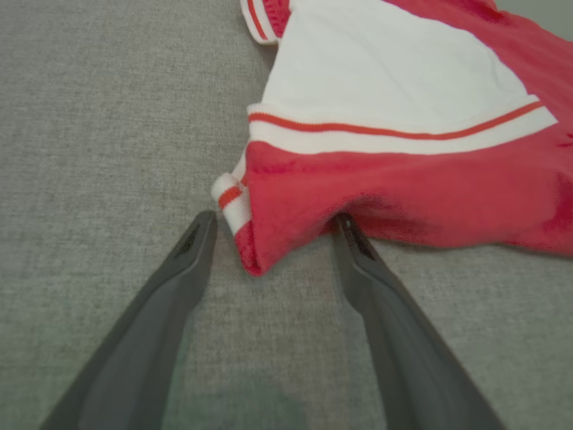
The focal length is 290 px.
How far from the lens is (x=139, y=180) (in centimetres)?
9.9

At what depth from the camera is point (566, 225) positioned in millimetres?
118

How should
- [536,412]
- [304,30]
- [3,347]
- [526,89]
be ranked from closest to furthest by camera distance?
[3,347]
[536,412]
[304,30]
[526,89]

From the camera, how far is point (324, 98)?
11.7 cm

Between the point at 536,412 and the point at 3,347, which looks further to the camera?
the point at 536,412

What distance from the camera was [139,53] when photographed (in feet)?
0.435

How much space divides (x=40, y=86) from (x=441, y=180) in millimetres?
164

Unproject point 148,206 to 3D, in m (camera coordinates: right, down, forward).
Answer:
(-0.046, -0.003, 0.095)

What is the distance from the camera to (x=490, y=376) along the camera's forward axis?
0.312 feet

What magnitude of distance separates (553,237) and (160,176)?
15.3 centimetres

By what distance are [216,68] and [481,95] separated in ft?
0.433

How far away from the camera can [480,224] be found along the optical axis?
10.9 cm

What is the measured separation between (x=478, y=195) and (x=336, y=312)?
0.069 m

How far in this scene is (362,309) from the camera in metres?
0.081

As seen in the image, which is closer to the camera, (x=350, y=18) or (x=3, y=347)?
(x=3, y=347)

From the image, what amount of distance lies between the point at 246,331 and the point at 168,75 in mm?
116

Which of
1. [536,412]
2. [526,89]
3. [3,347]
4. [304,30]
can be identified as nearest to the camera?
[3,347]

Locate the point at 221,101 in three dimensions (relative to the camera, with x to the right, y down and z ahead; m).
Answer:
(-0.029, -0.051, 0.127)

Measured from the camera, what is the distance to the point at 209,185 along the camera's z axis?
0.104 metres

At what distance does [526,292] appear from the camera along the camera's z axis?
0.113 meters

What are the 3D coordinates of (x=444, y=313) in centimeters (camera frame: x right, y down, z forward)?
(5.3, 3.3, 10.1)

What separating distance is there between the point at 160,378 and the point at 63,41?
0.519 ft

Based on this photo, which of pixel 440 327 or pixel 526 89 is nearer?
pixel 440 327
